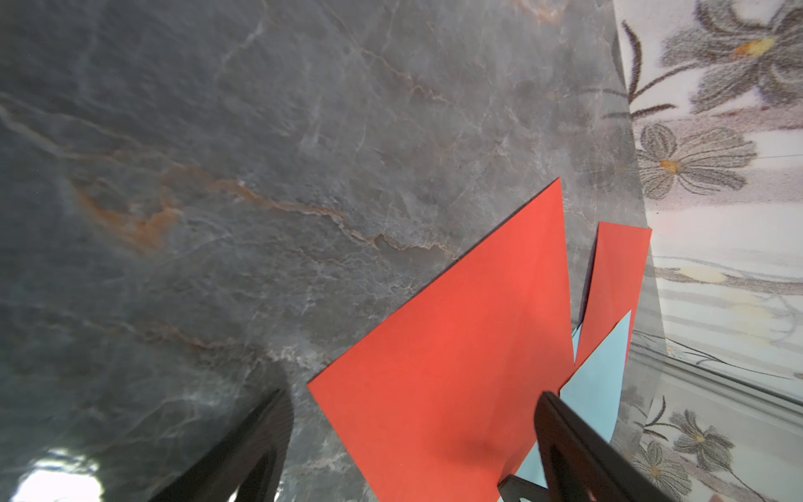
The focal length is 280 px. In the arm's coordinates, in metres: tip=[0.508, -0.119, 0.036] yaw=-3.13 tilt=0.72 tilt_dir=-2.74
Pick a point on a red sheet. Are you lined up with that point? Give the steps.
Red sheet: at (456, 347)
Spot straight below the gripper: (366, 366)
Offset right in the picture ≈ 0.055 m
Offset up in the picture ≈ -0.012 m, ignoring height (the point only appears above the landing spot because of the viewpoint)
Picture right, in the arm's axes = (cos(yaw), sin(yaw)) = (cos(-3.13), sin(-3.13)) = (-1.000, -0.012)
Picture up, in the arm's axes = (-sin(yaw), cos(yaw)) = (0.012, -1.000)
Move = offset right · picture right + offset up · picture up = 0.055 · (-1.000, -0.012) + (-0.012) · (0.012, -1.000) = (-0.055, 0.011) m
Goal = tip + move = (0.508, -0.119) + (-0.055, 0.011) = (0.453, -0.108) m
Length of the move = √((-0.055)² + 0.011²) = 0.056 m
Lined up (within 0.02 m)? 0.056 ≥ 0.02, so no
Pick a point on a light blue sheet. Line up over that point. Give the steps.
Light blue sheet: at (595, 382)
Spot straight below the gripper: (366, 366)
Offset right in the picture ≈ 0.284 m
Offset up in the picture ≈ -0.133 m
Picture right, in the arm's axes = (cos(yaw), sin(yaw)) = (cos(-3.13), sin(-3.13)) = (-1.000, -0.012)
Picture up, in the arm's axes = (-sin(yaw), cos(yaw)) = (0.012, -1.000)
Move = offset right · picture right + offset up · picture up = 0.284 · (-1.000, -0.012) + (-0.133) · (0.012, -1.000) = (-0.286, 0.130) m
Goal = tip + move = (0.508, -0.119) + (-0.286, 0.130) = (0.222, 0.011) m
Length of the move = √((-0.286)² + 0.130²) = 0.314 m
Already lined up (within 0.02 m)? 0.314 ≥ 0.02, so no
